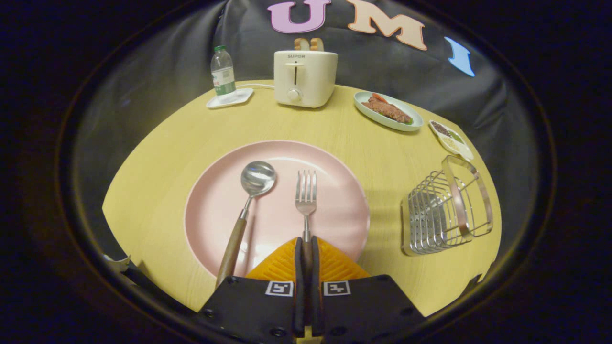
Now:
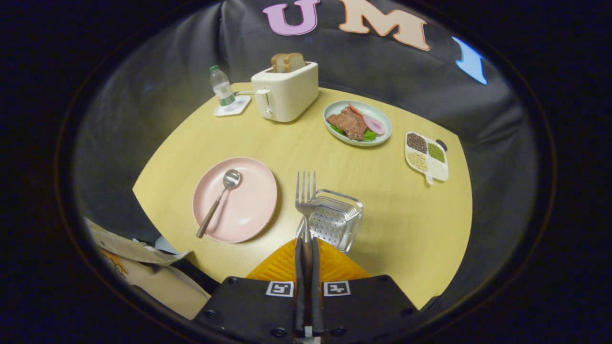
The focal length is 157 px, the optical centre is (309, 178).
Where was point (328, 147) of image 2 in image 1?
[375, 133]
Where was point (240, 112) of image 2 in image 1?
[244, 101]
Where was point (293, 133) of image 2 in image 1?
[323, 120]
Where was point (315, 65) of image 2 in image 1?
[335, 54]
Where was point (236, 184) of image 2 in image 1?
[269, 186]
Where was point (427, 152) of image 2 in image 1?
[451, 136]
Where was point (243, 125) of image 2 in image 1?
[252, 114]
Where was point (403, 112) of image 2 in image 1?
[413, 106]
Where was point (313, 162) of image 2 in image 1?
[369, 147]
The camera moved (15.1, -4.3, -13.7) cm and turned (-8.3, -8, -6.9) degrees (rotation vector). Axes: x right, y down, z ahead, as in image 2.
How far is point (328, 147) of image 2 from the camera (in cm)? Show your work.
In image 1: (375, 133)
Lens distortion: too large to triangulate
Depth ≈ 40.4 cm
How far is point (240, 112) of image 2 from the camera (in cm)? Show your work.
In image 1: (244, 101)
Lens distortion: too large to triangulate
Depth ≈ 48.3 cm
